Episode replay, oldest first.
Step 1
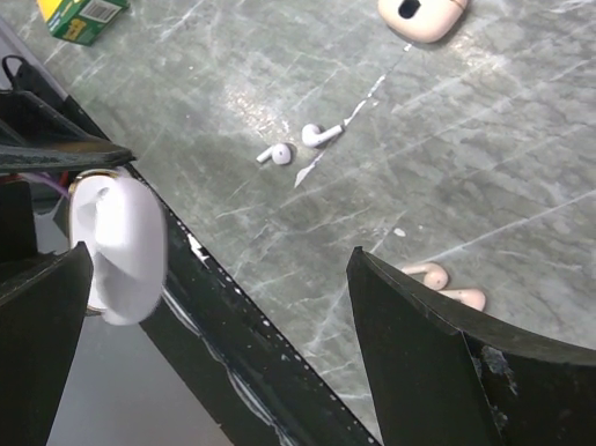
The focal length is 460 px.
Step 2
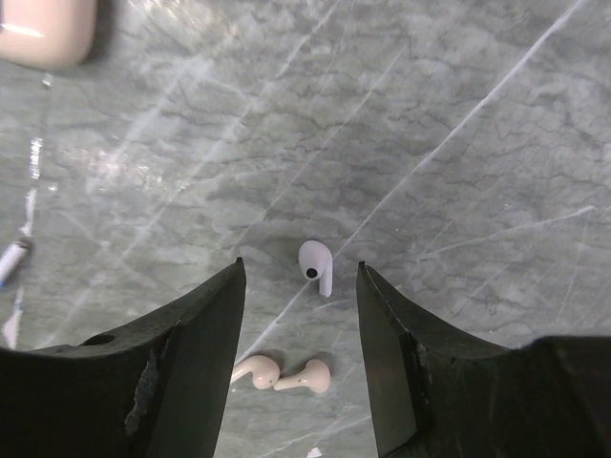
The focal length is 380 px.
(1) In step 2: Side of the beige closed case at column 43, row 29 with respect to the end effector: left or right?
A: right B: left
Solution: B
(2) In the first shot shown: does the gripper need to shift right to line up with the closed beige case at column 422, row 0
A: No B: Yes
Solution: B
